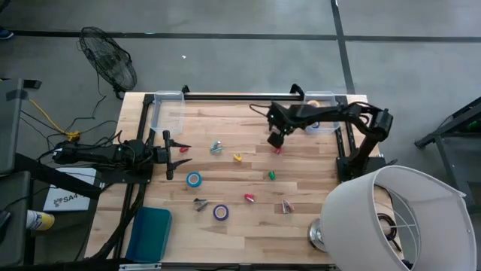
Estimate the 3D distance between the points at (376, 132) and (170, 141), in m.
0.68
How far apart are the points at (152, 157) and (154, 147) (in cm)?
6.0
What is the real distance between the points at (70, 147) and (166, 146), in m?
0.33
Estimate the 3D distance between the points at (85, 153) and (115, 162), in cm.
11.4
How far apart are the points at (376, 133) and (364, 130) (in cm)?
3.2
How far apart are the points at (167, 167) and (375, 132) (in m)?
0.70
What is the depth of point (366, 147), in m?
0.80
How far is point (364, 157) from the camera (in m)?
0.86
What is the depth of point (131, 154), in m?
0.78
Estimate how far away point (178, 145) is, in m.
0.89
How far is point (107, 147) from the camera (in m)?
0.86
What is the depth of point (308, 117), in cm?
81.6
